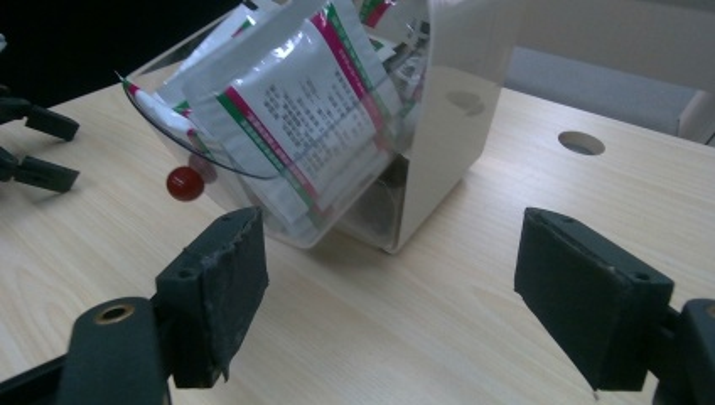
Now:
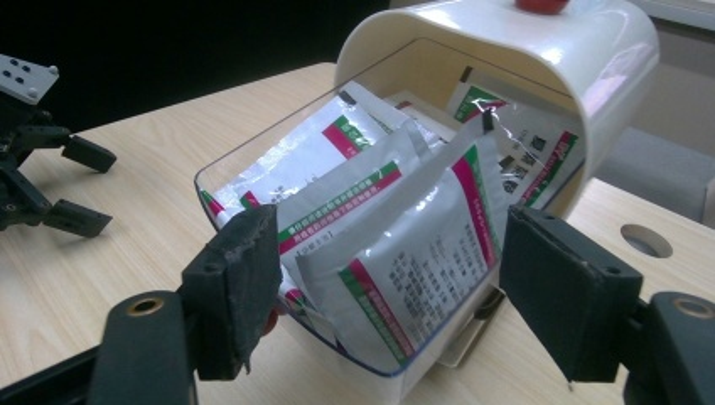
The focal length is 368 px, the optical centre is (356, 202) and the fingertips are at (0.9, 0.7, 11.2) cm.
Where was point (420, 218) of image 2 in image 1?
[286, 60]
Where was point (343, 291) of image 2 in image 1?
[224, 114]
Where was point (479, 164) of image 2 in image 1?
[340, 21]
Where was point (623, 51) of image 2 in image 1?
out of view
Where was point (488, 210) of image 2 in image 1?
[358, 64]
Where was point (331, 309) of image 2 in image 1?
[220, 133]
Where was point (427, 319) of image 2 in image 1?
[312, 150]
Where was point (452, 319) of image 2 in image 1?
[340, 157]
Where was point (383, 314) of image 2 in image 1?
[266, 139]
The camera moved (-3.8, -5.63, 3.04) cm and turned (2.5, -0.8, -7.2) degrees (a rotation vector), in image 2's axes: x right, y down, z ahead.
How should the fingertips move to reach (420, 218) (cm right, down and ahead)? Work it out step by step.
In image 1: (286, 60)
Lens distortion: small
Without the rotation = (286, 60) rotated by (-2.5, 0.8, 7.2) degrees = (309, 71)
Shift in y = 71 - 218 = -147 px
Pixels from centre = 71 - 202 = -131 px
Depth = (focal length · move down - pixels from centre · move ahead) / shift = (368 · (-5.63) - (-131) · 3.04) / (-147) = (-2071.84 - (-398.24)) / (-147) = -1673.6 / (-147) = 11.4 cm
Right of the camera = (x - centre x) · depth / focal length = (420 - 356) · 11.4 / 368 = 2.0 cm
Down from the camera = (y - centre y) · depth / focal length = (218 - 202) · 11.4 / 368 = 0.5 cm
Offset = (right, down, depth) - fingertips = (2.0, 0.5, 11.4) - (0.9, 0.7, 11.2) = (1.1, -0.2, 0.2) cm
Between the fingers? yes
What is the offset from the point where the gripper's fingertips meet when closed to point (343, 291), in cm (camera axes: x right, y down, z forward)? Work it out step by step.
In image 1: (224, 114)
Lens distortion: small
Without the rotation = (224, 114) rotated by (-2.5, 0.8, 7.2) degrees = (242, 116)
Shift in y = 116 - 291 = -175 px
Pixels from centre = 116 - 202 = -86 px
Depth = (focal length · move down - pixels from centre · move ahead) / shift = (368 · (-5.63) - (-86) · 3.04) / (-175) = (-2071.84 - (-261.44)) / (-175) = -1810.4 / (-175) = 10.3 cm
Right of the camera = (x - centre x) · depth / focal length = (343 - 356) · 10.3 / 368 = -0.4 cm
Down from the camera = (y - centre y) · depth / focal length = (291 - 202) · 10.3 / 368 = 2.5 cm
Offset = (right, down, depth) - fingertips = (-0.4, 2.5, 10.3) - (0.9, 0.7, 11.2) = (-1.3, 1.8, -0.9) cm
Between the fingers? maybe
